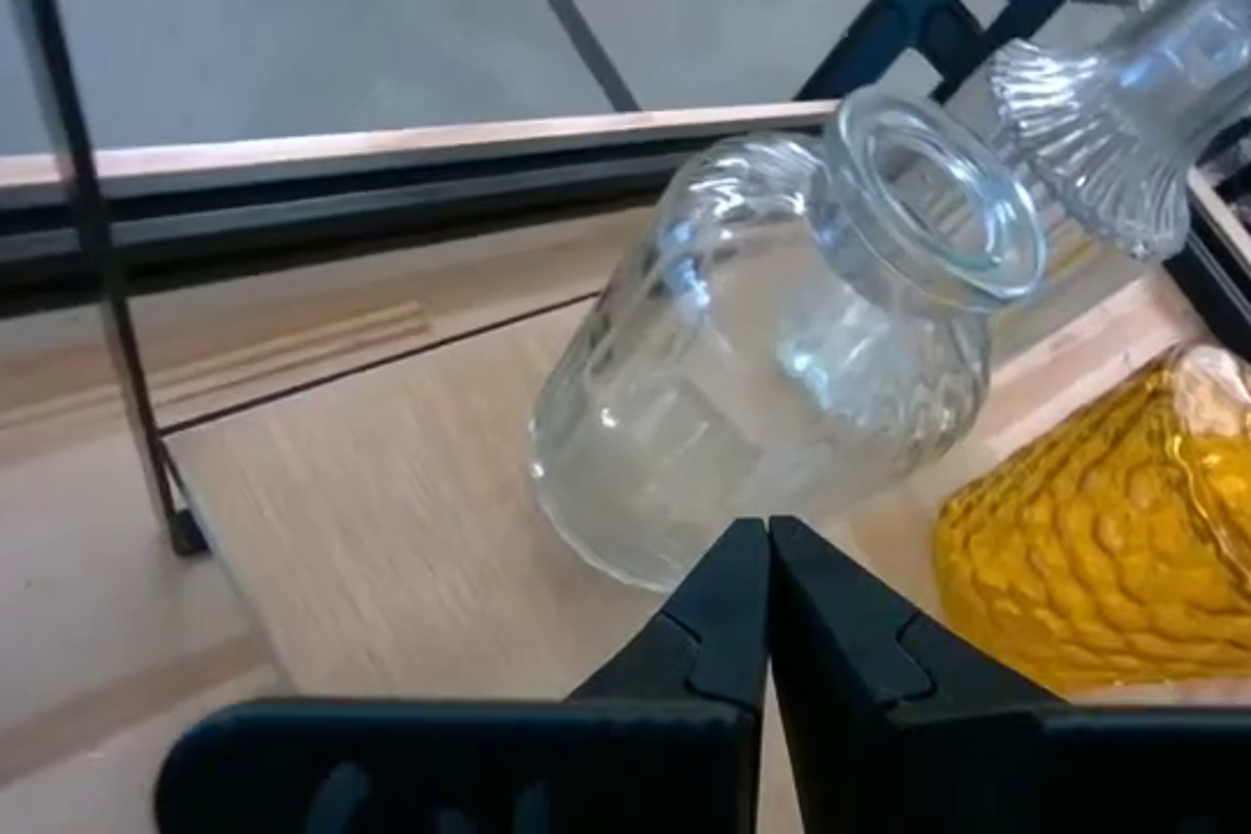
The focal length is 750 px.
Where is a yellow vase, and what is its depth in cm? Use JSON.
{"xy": [1159, 552], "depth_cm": 15.0}
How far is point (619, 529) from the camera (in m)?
0.142
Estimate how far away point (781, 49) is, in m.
2.137
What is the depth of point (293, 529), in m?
0.133
